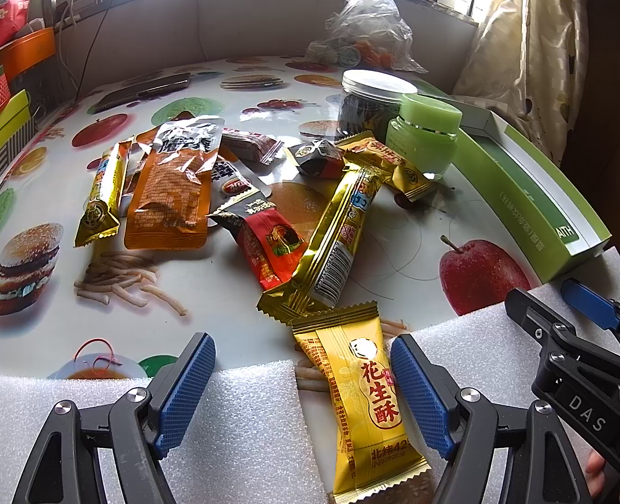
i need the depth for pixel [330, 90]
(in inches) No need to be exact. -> Approx. 14 in
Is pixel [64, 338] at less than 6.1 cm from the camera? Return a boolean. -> False
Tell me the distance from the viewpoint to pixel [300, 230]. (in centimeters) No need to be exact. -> Approx. 17 cm
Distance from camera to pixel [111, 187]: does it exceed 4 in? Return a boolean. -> True
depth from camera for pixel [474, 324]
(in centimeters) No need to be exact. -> Approx. 13 cm
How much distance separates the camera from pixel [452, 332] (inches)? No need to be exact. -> Approx. 5 in
